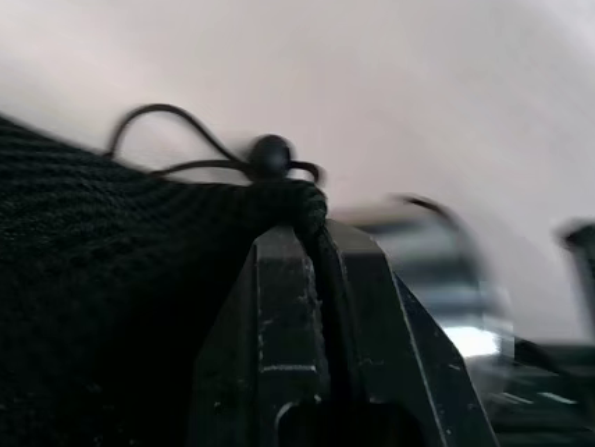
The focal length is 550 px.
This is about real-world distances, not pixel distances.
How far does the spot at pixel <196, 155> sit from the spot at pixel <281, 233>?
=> 8.6 centimeters
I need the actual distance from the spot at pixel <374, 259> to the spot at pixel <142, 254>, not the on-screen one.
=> 5.7 centimeters
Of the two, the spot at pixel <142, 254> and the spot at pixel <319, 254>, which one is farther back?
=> The spot at pixel <142, 254>
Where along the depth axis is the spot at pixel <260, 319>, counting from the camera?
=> 6.4 centimeters
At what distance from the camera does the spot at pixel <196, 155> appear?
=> 16.2 centimeters
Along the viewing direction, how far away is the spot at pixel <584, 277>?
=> 17.6 centimeters
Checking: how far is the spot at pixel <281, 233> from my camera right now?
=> 8.3 centimeters
